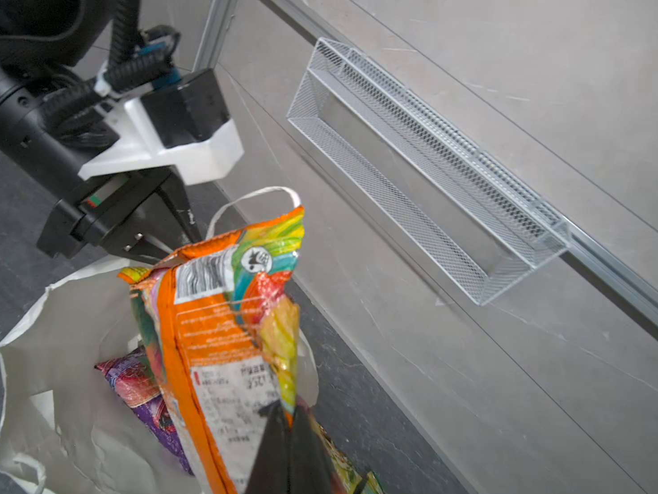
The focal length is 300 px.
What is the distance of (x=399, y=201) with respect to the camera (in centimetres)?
54.2

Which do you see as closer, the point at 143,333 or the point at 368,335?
the point at 143,333

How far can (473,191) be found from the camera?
50.0 centimetres

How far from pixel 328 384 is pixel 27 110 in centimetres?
55.5

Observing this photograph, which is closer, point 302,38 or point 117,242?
point 117,242

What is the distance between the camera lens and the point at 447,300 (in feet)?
1.96

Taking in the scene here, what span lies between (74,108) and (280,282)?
142 millimetres

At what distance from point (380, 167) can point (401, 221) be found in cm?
15.1

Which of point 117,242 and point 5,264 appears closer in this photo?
point 117,242

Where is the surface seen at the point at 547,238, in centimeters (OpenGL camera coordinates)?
(29.3, 1.0, -45.1)

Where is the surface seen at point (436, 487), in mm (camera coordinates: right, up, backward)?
(190, -410, -575)

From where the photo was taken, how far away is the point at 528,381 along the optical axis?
566 millimetres

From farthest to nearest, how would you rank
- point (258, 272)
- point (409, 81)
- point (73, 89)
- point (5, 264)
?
point (409, 81)
point (5, 264)
point (73, 89)
point (258, 272)

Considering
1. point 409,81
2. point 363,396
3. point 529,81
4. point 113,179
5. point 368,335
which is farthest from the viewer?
point 368,335

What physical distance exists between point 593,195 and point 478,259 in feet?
0.55

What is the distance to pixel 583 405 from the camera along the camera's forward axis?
53.8 centimetres

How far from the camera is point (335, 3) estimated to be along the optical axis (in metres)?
0.57

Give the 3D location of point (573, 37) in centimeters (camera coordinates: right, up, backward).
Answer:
(31.9, 25.9, -44.2)

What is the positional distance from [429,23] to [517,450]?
716 mm

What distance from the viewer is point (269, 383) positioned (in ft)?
0.28

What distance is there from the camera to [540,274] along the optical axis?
20.59 inches

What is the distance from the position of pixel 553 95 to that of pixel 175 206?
0.53 m

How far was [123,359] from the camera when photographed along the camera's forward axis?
1.046 feet
